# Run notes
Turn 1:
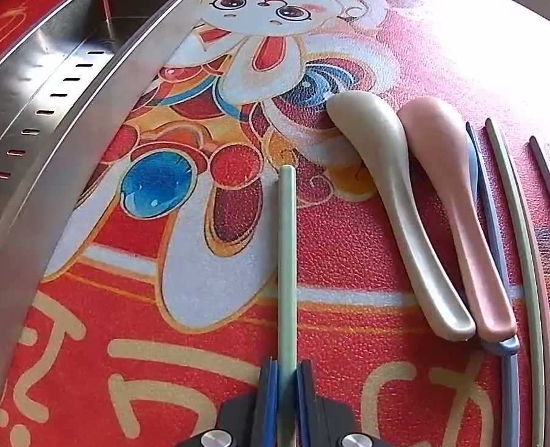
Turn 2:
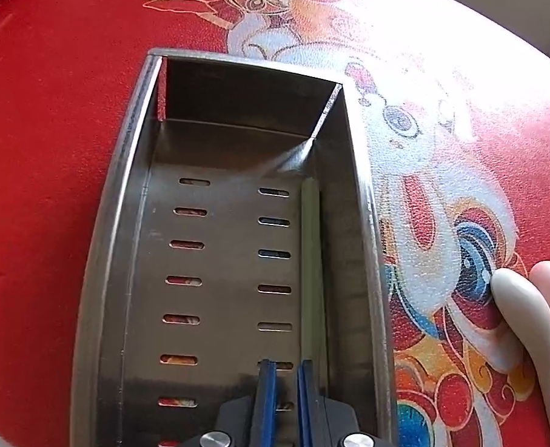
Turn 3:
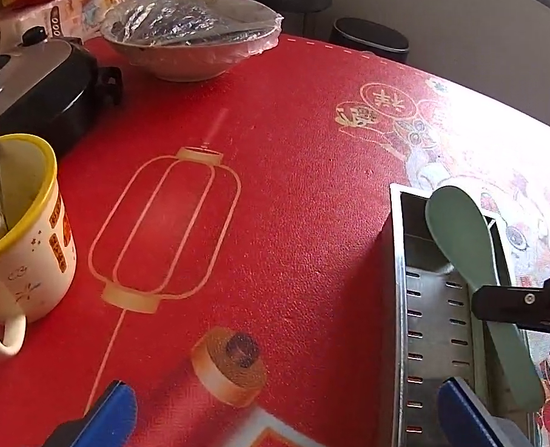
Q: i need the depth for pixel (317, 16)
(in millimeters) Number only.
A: 1059
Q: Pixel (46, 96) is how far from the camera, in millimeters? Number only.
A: 271
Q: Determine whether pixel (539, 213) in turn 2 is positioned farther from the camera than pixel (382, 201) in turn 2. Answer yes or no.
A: Yes.
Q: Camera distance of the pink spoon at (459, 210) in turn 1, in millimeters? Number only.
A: 154
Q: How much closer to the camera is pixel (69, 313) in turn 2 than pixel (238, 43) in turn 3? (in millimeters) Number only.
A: 204
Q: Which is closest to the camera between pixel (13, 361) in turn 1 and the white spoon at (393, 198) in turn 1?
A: pixel (13, 361) in turn 1
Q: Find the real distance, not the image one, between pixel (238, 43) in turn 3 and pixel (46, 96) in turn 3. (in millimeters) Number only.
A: 182
